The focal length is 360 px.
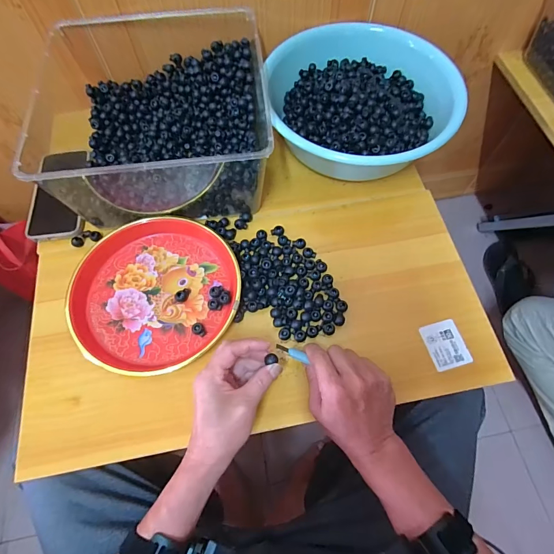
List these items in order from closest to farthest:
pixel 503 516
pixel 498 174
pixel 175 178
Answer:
1. pixel 175 178
2. pixel 503 516
3. pixel 498 174

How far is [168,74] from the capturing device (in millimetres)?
558

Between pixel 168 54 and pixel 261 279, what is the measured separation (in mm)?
376

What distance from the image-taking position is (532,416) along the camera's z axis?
2.751 ft

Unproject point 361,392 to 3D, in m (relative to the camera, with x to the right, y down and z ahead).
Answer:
(0.090, 0.123, 0.382)

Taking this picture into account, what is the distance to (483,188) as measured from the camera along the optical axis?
1.018 meters

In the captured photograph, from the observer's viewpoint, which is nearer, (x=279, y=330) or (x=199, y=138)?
(x=279, y=330)

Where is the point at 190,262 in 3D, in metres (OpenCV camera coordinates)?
(-0.122, -0.021, 0.506)

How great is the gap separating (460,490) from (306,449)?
0.387 meters

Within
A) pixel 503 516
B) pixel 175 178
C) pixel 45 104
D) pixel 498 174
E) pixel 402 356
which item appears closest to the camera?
pixel 402 356

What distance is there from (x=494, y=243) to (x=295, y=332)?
80.9 cm

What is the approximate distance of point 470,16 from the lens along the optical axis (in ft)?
1.904

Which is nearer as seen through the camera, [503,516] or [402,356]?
[402,356]

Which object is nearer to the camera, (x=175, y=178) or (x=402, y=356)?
(x=402, y=356)

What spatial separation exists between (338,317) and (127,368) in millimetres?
272

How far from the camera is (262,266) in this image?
19.38 inches

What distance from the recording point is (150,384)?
0.442m

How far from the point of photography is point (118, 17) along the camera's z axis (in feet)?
1.637

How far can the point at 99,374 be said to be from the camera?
447mm

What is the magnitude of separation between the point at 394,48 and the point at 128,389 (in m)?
0.631

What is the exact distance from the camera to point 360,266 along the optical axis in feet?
1.655

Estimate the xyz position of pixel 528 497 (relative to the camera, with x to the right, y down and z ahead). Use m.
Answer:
(0.536, 0.471, 0.765)

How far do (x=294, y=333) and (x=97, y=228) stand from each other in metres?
0.327
